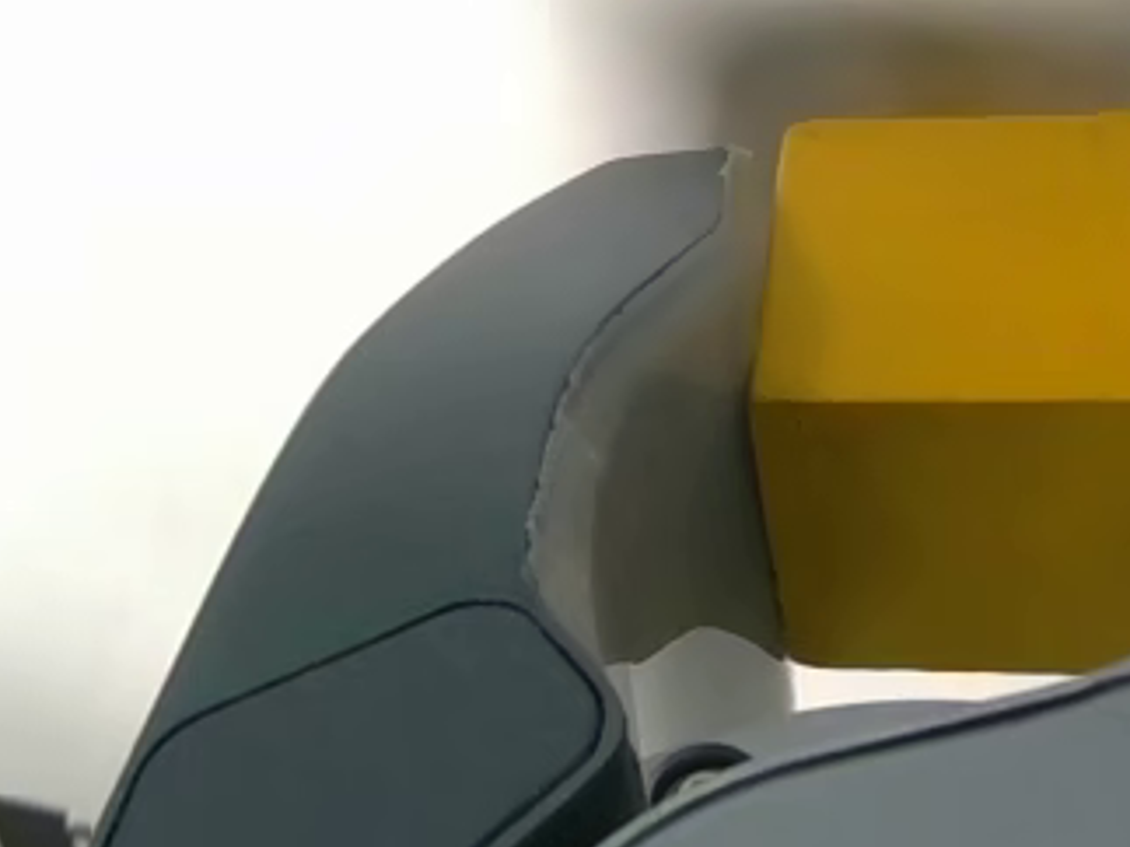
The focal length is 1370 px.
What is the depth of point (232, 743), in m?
0.070
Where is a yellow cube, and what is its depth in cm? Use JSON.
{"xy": [998, 390], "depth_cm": 10.8}
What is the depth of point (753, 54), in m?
0.155
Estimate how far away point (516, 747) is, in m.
0.068
